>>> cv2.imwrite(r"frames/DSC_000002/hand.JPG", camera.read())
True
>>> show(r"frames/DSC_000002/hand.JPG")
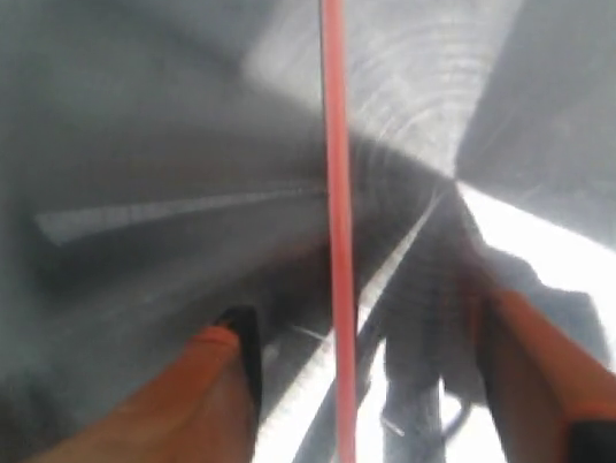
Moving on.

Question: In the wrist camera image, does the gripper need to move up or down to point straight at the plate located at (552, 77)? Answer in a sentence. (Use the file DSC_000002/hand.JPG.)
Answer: I'd say up.

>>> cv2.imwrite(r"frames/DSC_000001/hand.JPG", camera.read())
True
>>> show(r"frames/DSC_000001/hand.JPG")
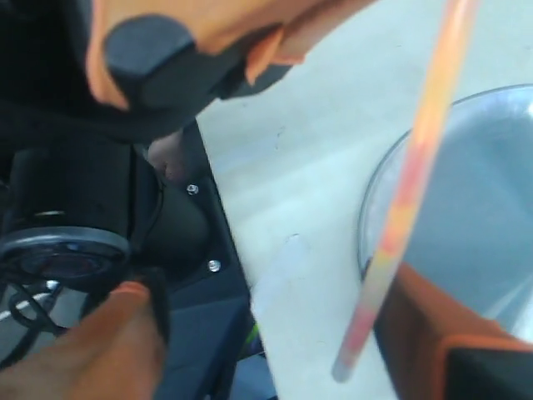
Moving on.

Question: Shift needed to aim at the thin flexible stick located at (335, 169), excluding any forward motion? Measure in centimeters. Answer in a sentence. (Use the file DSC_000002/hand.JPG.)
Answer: Move 0.9 centimetres to the left and 3.0 centimetres up to align with the thin flexible stick located at (335, 169).

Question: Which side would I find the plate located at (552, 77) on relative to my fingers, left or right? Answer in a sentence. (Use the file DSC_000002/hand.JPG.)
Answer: I'd say right.

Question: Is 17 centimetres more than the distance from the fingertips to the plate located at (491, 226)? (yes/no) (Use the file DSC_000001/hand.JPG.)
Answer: no

